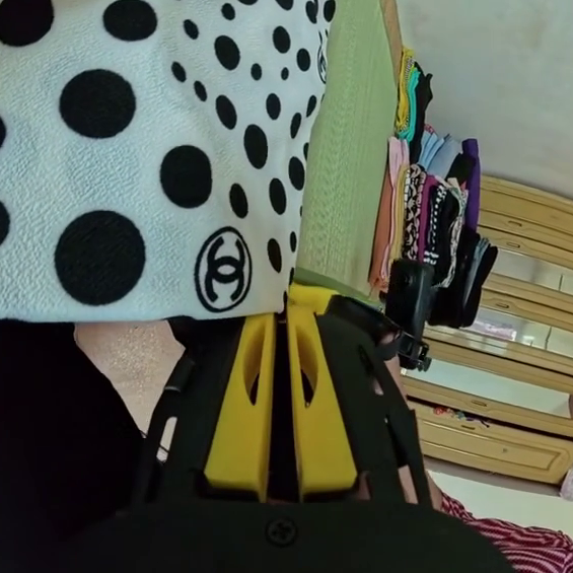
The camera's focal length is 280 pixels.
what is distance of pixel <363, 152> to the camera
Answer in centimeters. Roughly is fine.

Depth: 64 centimeters.

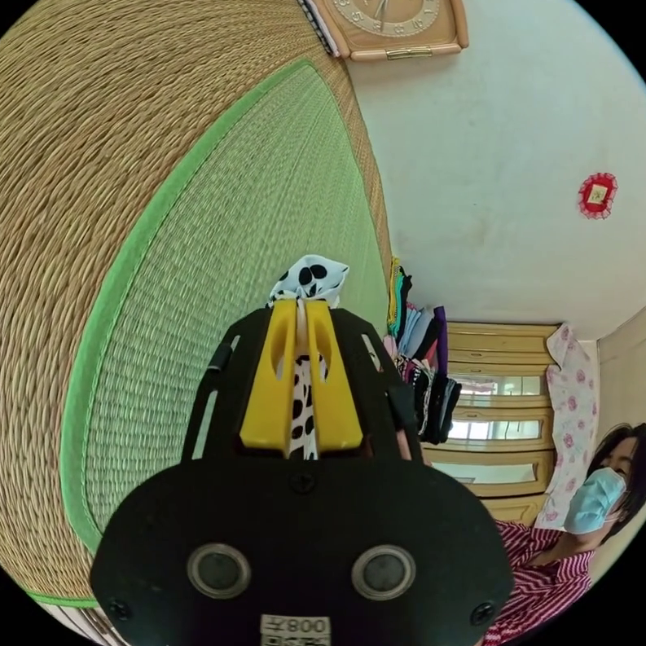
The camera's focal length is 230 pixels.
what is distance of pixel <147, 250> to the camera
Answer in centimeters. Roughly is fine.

Depth: 12 centimeters.

